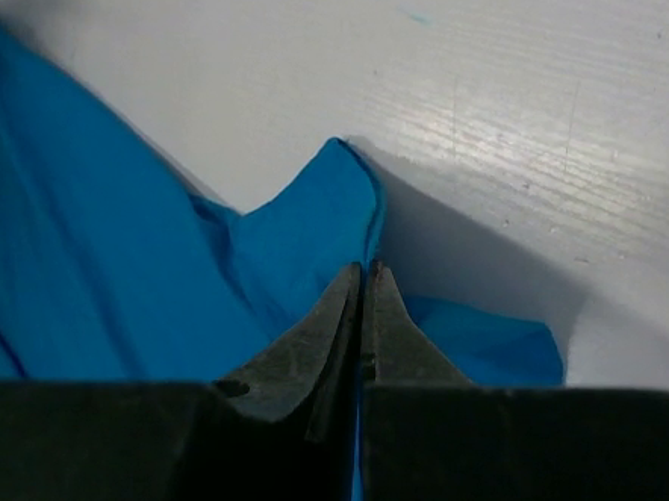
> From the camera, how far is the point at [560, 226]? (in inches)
8.5
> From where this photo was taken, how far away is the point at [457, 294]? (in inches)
9.5
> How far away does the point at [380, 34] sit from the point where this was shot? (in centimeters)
26.7
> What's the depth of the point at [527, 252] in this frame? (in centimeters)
22.4
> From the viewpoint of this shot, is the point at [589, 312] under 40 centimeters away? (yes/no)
Yes
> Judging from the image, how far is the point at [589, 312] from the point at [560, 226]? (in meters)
0.033
